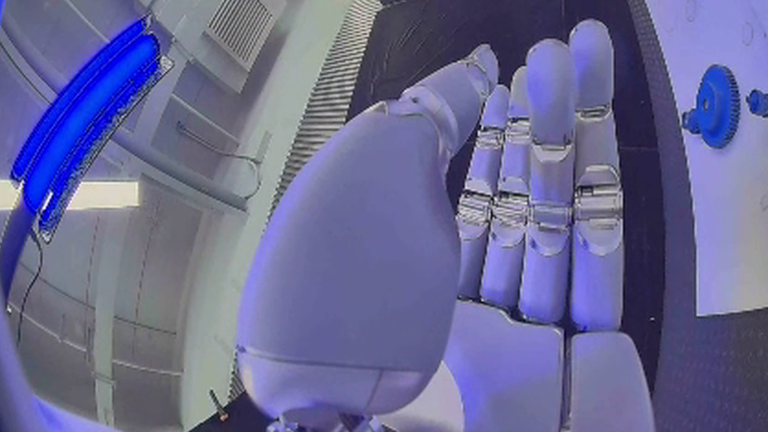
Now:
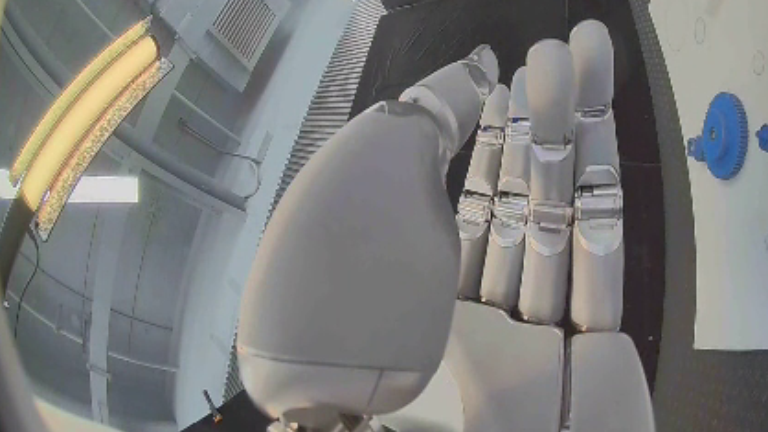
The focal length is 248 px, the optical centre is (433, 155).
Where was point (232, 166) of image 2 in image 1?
[231, 167]
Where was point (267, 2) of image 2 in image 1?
[263, 2]
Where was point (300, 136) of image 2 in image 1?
[299, 134]
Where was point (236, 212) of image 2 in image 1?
[236, 212]
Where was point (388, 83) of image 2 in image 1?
[386, 78]
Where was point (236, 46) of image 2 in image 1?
[232, 47]
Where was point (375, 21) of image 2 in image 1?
[371, 17]
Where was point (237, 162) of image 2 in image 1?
[237, 163]
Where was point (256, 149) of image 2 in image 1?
[255, 149]
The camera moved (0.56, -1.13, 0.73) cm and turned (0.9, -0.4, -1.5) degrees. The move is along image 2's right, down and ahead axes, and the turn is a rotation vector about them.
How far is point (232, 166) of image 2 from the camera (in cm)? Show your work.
In image 1: (231, 167)
Lens distortion: too large to triangulate
Depth by eye: about 148.5 cm
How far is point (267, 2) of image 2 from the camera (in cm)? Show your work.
In image 1: (263, 2)
Lens distortion: too large to triangulate
Depth by eye: about 147.1 cm
